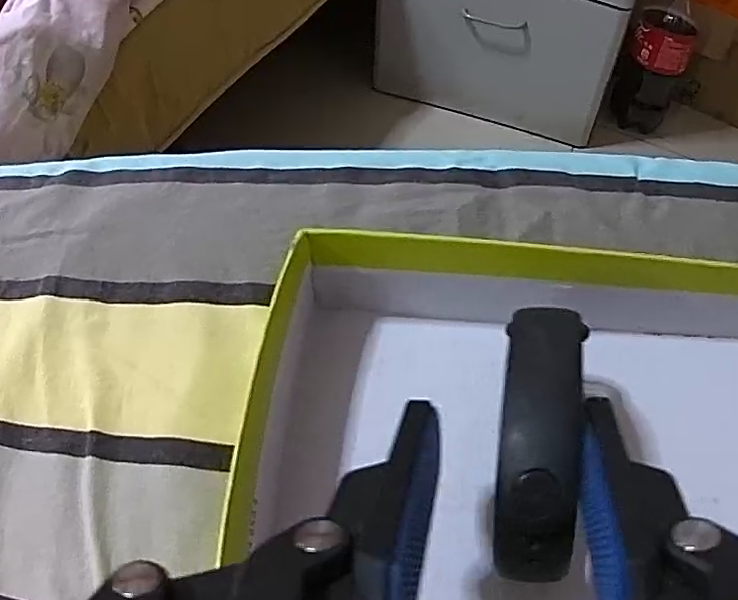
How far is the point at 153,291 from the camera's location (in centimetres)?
19.0

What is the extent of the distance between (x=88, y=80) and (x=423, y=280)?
1.335ft

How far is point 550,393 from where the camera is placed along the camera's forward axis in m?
0.111

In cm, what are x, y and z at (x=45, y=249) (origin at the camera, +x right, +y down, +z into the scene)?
(-11.8, -1.6, 20.0)

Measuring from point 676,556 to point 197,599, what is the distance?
66 millimetres

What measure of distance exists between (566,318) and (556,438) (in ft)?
0.105

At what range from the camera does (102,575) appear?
14.0 centimetres

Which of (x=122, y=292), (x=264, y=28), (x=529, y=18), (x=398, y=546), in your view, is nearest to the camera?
(x=398, y=546)

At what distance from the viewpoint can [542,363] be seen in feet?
0.386

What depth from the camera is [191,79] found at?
2.029 feet

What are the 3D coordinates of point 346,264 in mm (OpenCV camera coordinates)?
(-6, -9, 169)

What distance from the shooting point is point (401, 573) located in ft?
0.266

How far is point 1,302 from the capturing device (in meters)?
0.189

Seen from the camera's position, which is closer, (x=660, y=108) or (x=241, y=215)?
(x=241, y=215)

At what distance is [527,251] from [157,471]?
0.117m

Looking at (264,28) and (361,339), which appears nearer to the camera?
(361,339)

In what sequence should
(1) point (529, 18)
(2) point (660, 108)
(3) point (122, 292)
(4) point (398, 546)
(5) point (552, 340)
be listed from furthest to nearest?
1. (2) point (660, 108)
2. (1) point (529, 18)
3. (3) point (122, 292)
4. (5) point (552, 340)
5. (4) point (398, 546)

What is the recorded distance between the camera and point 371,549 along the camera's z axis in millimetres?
82

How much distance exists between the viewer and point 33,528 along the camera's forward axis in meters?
0.147

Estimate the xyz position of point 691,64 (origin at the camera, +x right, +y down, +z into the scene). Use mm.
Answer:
(565, -425, 934)

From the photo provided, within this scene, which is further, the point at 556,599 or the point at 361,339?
the point at 361,339

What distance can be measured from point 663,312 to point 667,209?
0.059m

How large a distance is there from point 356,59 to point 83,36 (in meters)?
0.716
